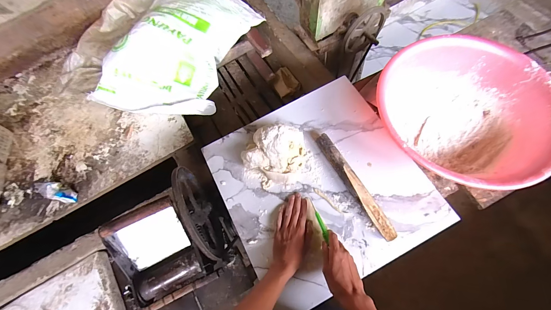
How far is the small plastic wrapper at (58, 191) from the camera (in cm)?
85.3
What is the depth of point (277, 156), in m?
0.60
